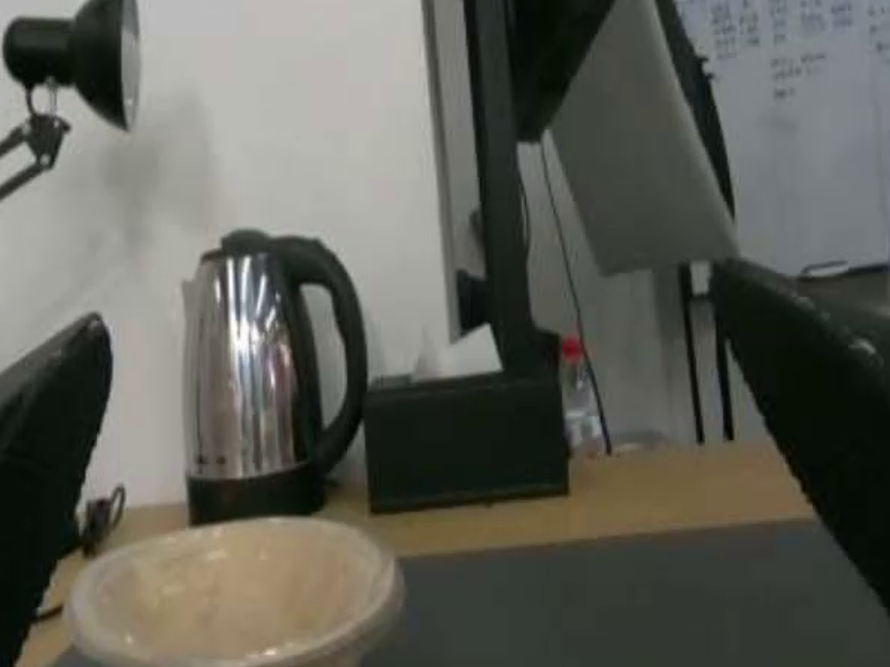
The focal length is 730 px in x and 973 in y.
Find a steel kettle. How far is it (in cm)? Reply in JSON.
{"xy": [267, 373], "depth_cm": 76.3}
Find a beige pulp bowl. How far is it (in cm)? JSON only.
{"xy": [236, 633], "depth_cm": 42.1}
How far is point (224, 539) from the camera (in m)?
0.46
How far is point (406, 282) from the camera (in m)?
0.89
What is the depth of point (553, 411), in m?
0.72
